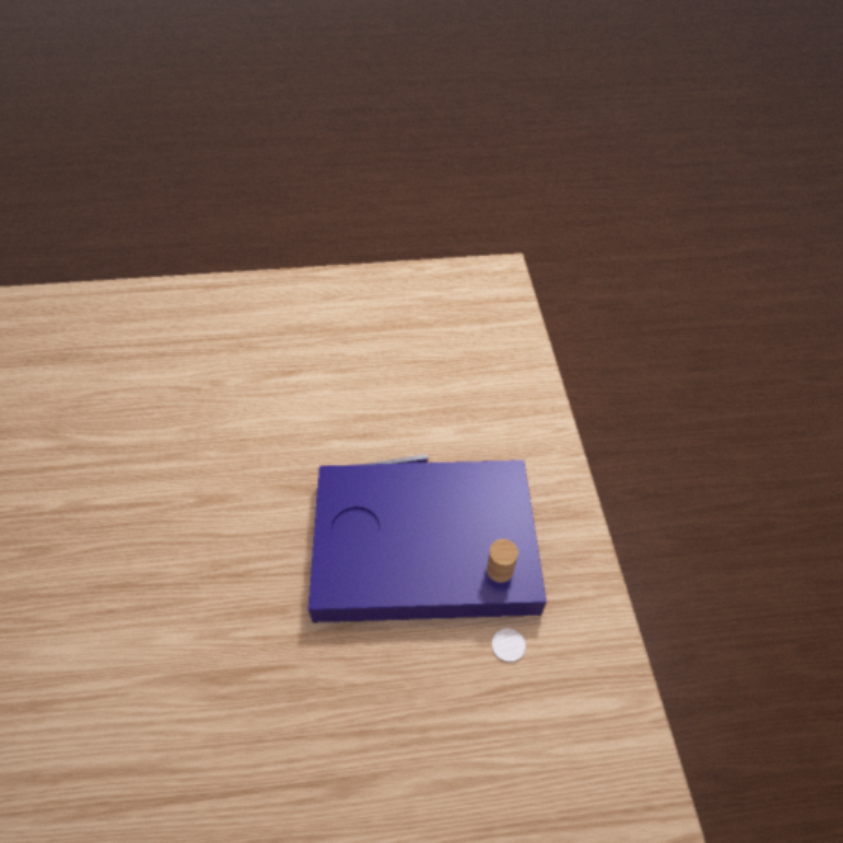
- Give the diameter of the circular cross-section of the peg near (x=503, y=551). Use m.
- 0.022 metres
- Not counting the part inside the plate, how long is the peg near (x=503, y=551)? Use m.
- 0.031 metres
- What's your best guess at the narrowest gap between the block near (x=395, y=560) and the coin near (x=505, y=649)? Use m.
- 0.010 metres
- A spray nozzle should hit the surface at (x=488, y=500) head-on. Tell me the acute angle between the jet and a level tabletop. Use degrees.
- 90 deg
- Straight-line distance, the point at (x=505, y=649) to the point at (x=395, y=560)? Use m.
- 0.108 metres
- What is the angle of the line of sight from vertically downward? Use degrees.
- 38 deg
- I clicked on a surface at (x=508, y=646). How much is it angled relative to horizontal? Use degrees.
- 0 deg
